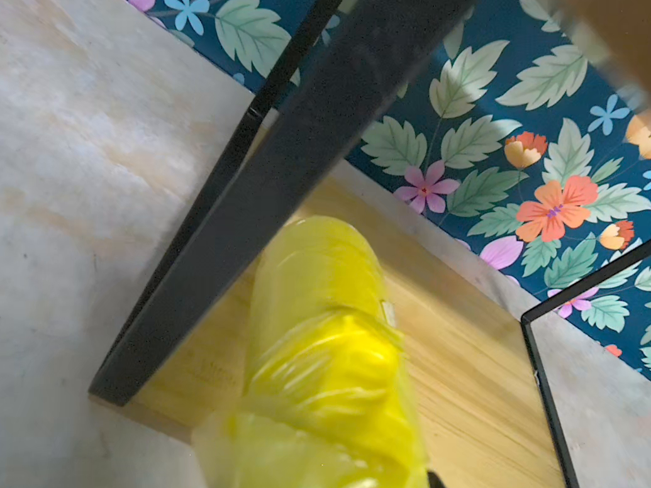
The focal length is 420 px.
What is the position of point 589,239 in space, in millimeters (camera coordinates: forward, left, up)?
(457, -292, 4)

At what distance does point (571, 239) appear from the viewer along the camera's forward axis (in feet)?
1.502

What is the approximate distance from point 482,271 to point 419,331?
174 millimetres

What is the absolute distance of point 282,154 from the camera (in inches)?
2.87

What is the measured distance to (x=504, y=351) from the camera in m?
0.323

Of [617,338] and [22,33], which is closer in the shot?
[22,33]

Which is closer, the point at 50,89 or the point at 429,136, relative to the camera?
the point at 50,89

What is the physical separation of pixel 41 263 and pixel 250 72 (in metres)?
0.249

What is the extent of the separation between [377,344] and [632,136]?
1.347 ft

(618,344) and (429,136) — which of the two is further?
(618,344)

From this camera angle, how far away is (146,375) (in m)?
0.122

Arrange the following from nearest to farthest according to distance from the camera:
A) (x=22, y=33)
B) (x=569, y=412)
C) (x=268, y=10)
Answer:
(x=22, y=33) < (x=268, y=10) < (x=569, y=412)

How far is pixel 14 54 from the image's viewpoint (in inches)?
8.47

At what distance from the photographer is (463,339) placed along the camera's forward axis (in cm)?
29.6

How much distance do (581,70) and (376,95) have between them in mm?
367

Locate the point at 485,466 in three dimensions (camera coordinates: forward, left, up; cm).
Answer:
(23.5, -9.1, -11.9)

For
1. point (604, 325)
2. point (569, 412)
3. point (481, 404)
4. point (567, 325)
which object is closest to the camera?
point (481, 404)

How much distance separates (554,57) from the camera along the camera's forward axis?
1.122 ft

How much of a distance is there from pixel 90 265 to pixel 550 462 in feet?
0.974

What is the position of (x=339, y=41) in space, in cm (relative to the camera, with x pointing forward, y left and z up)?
(6.1, -0.2, 2.7)

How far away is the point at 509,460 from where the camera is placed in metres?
0.251

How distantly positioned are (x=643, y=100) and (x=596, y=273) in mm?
324

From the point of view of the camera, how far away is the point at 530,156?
0.397m
